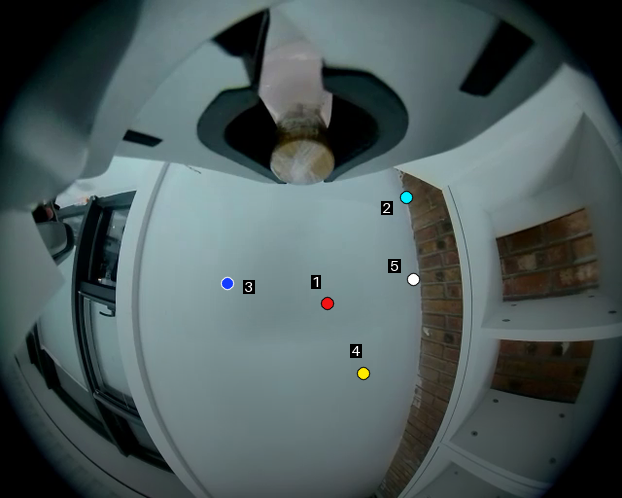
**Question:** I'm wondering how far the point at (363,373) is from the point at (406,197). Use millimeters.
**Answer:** approximately 745 millimeters

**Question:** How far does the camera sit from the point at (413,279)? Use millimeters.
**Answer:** approximately 515 millimeters

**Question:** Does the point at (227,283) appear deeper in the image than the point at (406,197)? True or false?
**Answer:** false

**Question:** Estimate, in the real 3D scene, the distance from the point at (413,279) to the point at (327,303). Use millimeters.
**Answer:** approximately 378 millimeters

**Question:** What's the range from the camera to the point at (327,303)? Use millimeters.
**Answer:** approximately 422 millimeters

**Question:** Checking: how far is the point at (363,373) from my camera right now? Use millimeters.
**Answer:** approximately 395 millimeters

